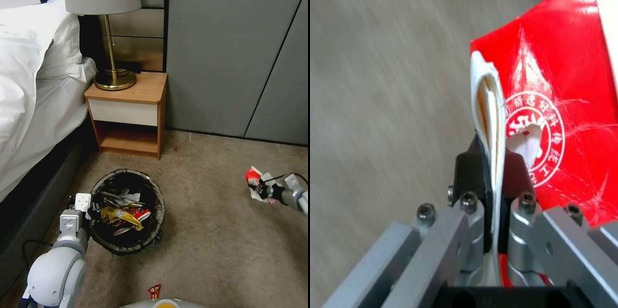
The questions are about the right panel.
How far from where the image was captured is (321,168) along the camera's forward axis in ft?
1.08

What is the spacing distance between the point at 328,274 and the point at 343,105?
21.1cm

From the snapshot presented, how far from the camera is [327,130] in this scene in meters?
0.35

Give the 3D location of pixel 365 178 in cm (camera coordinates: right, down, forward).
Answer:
(-15.4, 2.9, 33.2)

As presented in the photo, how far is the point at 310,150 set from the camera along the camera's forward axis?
13.34 inches

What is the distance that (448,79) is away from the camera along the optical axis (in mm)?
426

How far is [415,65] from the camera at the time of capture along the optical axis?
42.8 centimetres

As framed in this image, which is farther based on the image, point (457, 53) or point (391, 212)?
point (457, 53)

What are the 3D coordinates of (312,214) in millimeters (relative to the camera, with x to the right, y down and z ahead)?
(-217, 65, 304)

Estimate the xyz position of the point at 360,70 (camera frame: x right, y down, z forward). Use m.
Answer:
(-0.200, -0.121, 0.407)

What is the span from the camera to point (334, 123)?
360mm

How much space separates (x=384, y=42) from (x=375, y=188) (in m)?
0.25

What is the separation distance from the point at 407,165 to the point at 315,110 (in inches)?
7.05

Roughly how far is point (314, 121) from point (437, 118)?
0.682 feet

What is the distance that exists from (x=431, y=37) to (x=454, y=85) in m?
0.12

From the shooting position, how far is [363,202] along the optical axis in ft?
1.04

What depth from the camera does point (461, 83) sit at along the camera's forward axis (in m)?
0.43

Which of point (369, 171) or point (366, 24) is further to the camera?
point (366, 24)

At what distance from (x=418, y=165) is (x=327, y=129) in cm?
16.0

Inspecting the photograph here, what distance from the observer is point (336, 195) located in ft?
1.04

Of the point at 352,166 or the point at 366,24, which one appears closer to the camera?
the point at 352,166
